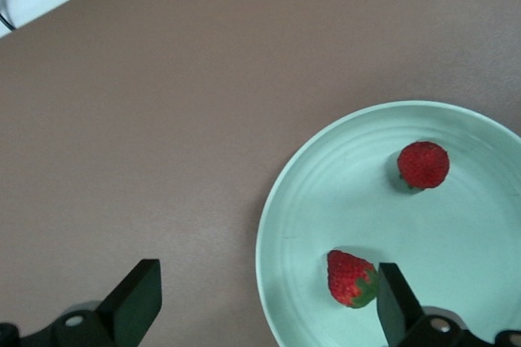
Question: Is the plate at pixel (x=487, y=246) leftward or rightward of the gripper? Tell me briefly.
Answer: From what I can see, right.

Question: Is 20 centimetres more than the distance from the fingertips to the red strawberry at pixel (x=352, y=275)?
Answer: yes

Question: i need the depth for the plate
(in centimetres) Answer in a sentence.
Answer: It's about 24.2 centimetres away.

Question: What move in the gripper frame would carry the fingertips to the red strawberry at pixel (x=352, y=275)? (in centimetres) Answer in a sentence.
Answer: Move the gripper 4.6 centimetres right, 2.3 centimetres down and 5.7 centimetres forward.

